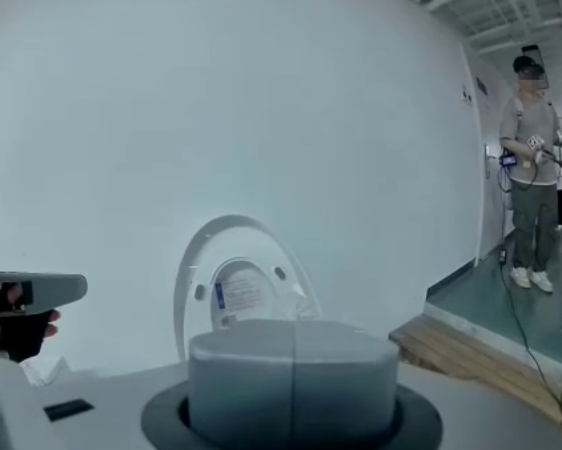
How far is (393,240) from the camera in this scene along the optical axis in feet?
2.96

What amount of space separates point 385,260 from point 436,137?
0.83 m

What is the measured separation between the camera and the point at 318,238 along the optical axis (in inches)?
29.51

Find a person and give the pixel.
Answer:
(530, 175)

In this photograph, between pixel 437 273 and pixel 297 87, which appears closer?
pixel 297 87

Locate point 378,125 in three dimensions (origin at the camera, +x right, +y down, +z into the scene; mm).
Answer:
(430, -458, 817)

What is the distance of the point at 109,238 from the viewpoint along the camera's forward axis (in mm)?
508

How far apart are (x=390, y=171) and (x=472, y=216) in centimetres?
112.1

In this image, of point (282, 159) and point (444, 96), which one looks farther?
point (444, 96)

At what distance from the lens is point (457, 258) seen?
47.70 inches

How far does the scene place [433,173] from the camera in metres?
0.99

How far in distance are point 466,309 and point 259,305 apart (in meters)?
1.31

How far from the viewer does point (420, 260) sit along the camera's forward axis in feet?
3.31

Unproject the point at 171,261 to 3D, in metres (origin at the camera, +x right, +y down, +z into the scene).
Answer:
(-0.338, 0.105, 0.575)

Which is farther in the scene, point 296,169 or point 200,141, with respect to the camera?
point 296,169

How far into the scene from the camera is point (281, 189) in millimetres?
684

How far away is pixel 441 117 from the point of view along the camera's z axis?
3.301 ft

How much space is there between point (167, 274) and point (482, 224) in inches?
92.44
